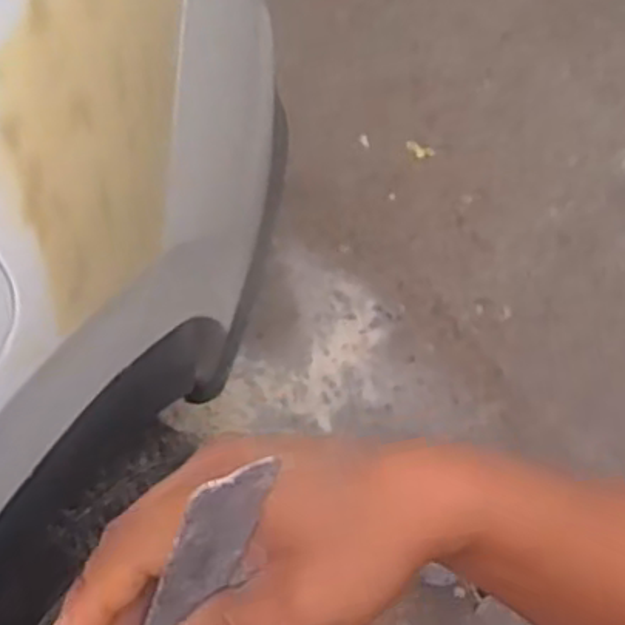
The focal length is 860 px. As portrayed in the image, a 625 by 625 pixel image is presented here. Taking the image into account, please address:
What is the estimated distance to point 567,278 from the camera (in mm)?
1682

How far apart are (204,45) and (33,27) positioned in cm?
34.6

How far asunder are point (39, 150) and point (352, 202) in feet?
4.128

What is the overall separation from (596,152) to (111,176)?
1.430 meters

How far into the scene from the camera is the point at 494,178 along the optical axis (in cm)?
179.5

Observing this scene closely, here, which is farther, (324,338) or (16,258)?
(324,338)

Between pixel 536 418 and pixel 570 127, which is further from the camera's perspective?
pixel 570 127

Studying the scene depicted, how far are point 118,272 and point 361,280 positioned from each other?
109.4cm

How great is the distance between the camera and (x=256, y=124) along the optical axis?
3.445ft

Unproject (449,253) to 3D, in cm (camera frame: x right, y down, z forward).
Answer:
(27.2, -11.2, 171.7)

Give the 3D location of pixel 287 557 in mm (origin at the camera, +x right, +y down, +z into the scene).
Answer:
(-8, 80, 277)

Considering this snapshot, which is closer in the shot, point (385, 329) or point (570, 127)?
point (385, 329)

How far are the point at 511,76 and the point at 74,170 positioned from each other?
5.086 feet

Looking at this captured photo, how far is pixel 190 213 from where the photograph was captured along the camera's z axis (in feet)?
2.970

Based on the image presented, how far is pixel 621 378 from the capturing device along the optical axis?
1631 millimetres

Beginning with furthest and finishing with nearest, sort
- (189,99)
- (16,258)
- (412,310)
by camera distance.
1. (412,310)
2. (189,99)
3. (16,258)

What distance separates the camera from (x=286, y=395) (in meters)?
1.552

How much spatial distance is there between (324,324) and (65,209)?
1.086 metres

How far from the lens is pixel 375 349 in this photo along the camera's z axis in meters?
1.630

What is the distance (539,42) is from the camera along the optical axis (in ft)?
6.598

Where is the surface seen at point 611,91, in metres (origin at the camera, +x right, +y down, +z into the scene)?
(0.669, -0.486, 1.962)

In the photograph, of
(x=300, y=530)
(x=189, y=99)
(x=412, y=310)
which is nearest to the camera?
(x=300, y=530)

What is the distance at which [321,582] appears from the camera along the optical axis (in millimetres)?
278
